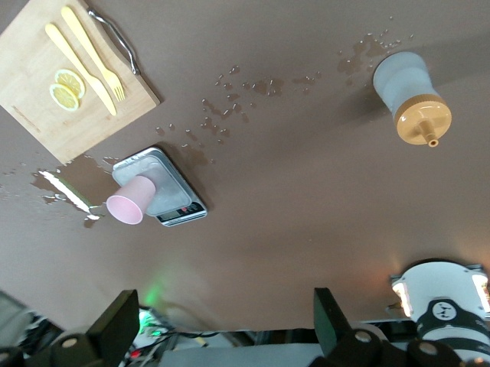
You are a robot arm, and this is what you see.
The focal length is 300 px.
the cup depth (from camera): 57 centimeters
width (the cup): 7 centimeters
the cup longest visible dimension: 10 centimeters
